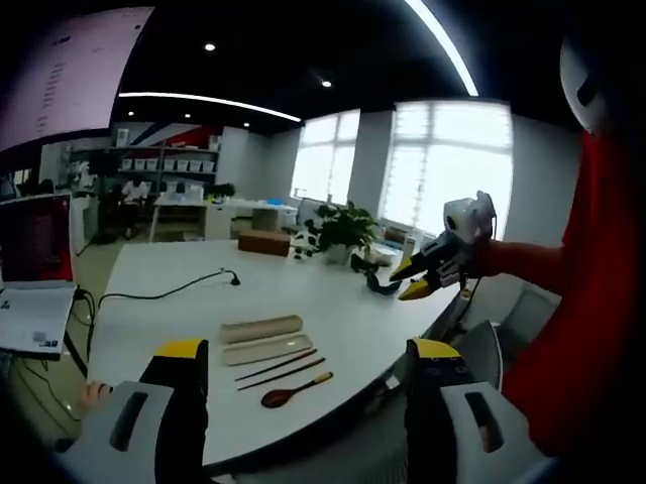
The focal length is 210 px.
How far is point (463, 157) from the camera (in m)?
2.046
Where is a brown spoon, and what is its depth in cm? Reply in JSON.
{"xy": [275, 398], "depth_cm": 33.1}
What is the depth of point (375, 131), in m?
3.040
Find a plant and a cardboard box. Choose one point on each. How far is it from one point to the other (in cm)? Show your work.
Plant: pixel (348, 224), depth ≈ 119.8 cm
Cardboard box: pixel (252, 241), depth ≈ 118.5 cm
Difference in the image plane ≈ 55.5 cm
Depth difference = 119.8 - 118.5 = 1.3 cm
Straight-line distance = √(difference in the image plane² + depth difference²) = √(55.5² + 1.3²) = 55.5 cm
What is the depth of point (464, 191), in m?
2.081
